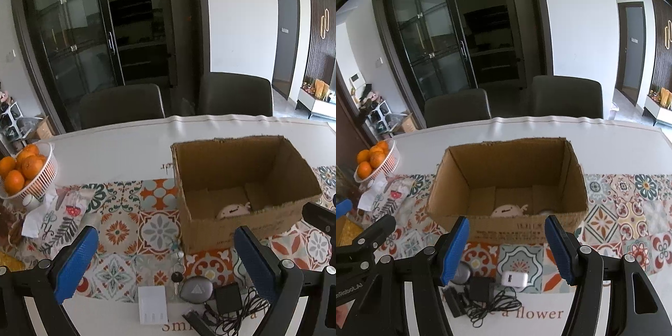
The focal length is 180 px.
The picture puts the black adapter located at column 228, row 297 at a depth of 219 mm.
Looking through the camera, the point at column 127, row 188 is about 433 mm away.
Between the point at column 31, row 221 and the open cardboard box located at column 210, row 233, the nearer to the camera turns out to be the open cardboard box located at column 210, row 233.
